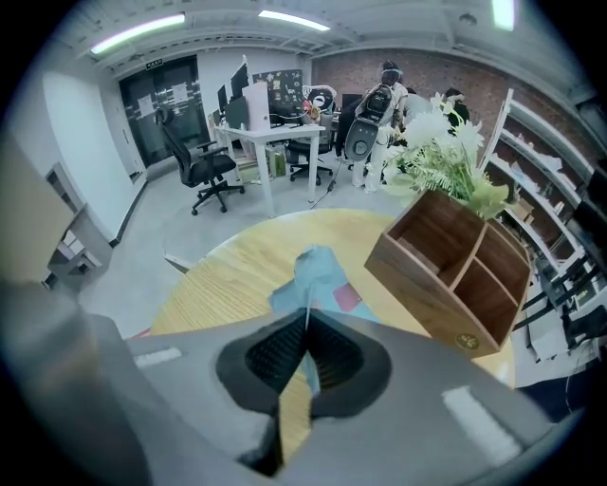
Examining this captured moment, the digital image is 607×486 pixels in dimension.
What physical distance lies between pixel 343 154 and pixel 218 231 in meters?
2.60

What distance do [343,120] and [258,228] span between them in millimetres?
2684

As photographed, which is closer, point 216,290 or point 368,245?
point 216,290

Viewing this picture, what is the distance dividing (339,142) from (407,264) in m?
2.87

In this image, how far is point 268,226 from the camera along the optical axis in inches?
10.31

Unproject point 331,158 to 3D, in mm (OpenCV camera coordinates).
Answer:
(489, -1635, 2654)

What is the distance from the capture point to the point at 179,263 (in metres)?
0.97

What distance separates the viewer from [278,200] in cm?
156.8

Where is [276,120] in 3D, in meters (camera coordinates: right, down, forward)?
(-0.253, -0.973, 0.962)

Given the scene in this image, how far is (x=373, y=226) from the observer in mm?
266

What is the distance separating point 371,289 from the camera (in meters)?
0.18

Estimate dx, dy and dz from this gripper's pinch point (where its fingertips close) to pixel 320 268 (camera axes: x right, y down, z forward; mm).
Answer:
(19, -24, 30)

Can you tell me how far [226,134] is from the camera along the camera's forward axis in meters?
1.44

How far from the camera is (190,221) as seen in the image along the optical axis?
1.31m

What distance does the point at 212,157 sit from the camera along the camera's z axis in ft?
3.44

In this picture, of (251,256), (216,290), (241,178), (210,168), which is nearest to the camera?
(216,290)

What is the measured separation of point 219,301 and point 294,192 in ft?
5.47

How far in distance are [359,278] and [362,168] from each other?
1.89 m

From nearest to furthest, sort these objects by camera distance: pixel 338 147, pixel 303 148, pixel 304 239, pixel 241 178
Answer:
1. pixel 304 239
2. pixel 303 148
3. pixel 241 178
4. pixel 338 147

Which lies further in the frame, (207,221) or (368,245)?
(207,221)

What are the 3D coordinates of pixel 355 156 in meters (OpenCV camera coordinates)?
(0.517, -0.893, 1.379)

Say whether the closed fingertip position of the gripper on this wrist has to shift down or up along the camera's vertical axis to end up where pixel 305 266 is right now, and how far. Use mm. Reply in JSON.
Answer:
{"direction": "up", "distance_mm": 26}

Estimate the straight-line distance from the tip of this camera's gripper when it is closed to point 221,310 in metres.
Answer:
0.12

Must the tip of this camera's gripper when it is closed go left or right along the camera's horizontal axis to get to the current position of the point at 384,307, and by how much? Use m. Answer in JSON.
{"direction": "right", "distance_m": 0.107}

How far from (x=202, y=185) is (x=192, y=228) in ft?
3.40

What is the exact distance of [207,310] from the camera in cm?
15.4

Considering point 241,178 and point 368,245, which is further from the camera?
point 241,178
